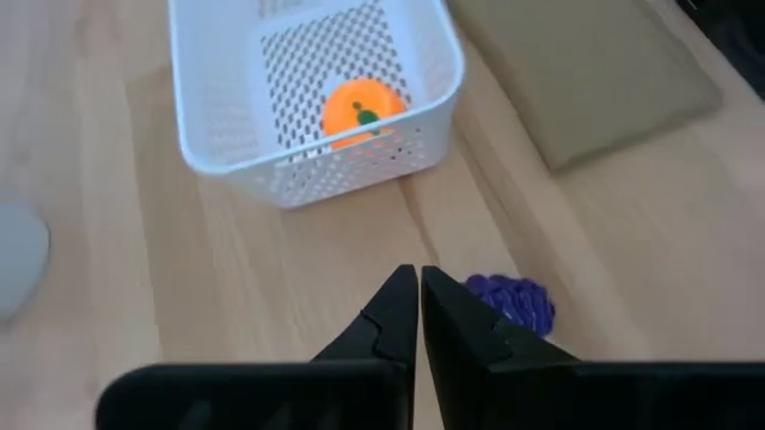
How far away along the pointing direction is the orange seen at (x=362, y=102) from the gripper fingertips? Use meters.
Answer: about 0.142 meters
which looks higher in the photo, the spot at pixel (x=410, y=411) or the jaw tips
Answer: the jaw tips
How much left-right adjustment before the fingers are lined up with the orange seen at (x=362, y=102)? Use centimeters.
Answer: 2.4 centimeters to the left
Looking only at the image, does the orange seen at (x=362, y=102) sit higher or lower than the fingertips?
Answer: higher
